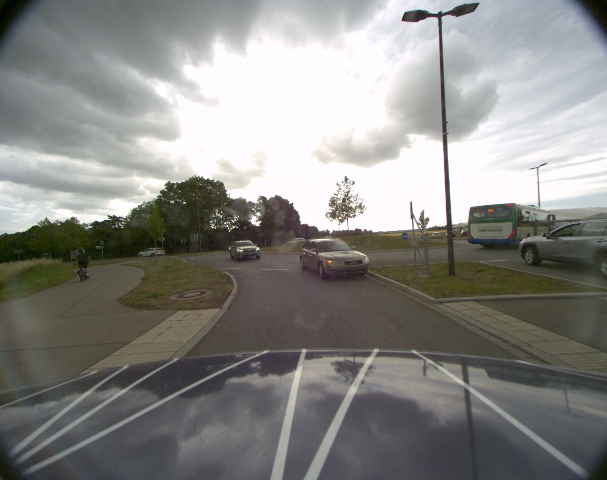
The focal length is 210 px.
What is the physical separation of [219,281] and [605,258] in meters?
11.8

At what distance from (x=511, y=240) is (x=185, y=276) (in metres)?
18.8

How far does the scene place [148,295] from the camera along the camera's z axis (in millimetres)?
6758

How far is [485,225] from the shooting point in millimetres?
14019

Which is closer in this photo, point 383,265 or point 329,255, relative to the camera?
point 329,255

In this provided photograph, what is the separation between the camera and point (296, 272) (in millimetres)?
10286

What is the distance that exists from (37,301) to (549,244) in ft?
57.1

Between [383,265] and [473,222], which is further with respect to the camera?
[473,222]

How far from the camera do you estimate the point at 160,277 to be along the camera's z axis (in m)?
10.7

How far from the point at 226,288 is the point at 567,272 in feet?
37.9

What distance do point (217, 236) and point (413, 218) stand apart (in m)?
43.6

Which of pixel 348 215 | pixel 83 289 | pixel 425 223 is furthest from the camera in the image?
pixel 425 223

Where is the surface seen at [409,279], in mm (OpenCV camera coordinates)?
(3429, 1197, 6990)

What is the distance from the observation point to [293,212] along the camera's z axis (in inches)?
2540

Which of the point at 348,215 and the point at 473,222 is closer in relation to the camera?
the point at 473,222

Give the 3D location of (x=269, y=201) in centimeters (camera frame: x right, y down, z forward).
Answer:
(-998, -1165, 6112)

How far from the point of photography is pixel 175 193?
142ft

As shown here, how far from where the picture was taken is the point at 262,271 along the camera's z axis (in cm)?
1118

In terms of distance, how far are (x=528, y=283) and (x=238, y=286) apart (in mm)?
8733

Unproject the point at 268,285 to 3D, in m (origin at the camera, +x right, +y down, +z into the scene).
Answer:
(-1.32, 1.56, 7.76)

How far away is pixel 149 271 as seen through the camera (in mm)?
13628

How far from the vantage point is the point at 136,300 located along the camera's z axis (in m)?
6.46

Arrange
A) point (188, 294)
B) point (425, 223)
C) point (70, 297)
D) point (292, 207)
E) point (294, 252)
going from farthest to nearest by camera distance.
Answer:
1. point (292, 207)
2. point (425, 223)
3. point (294, 252)
4. point (70, 297)
5. point (188, 294)
